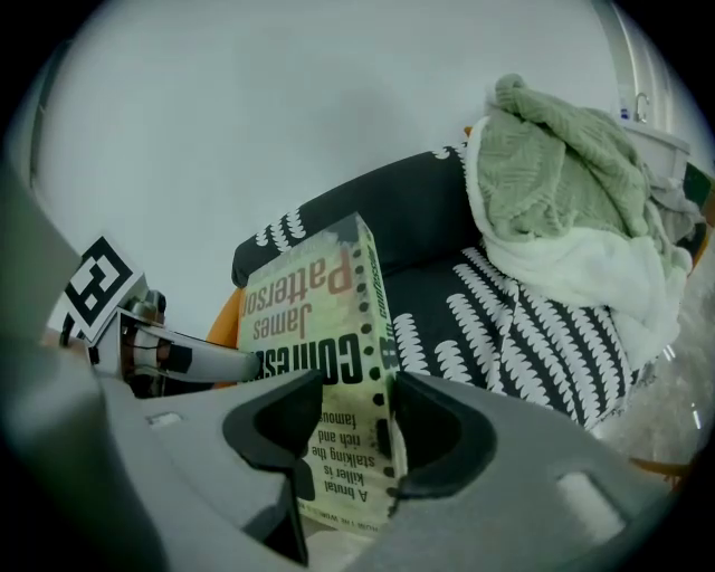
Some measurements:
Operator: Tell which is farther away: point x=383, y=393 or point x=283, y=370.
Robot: Point x=283, y=370
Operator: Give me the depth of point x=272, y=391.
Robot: 73mm
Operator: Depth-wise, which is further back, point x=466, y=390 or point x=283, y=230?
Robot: Point x=283, y=230
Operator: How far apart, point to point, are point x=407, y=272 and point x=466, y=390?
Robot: 444mm
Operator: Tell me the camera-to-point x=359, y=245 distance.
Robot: 131mm
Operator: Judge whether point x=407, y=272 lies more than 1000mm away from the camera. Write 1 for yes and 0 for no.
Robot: 0
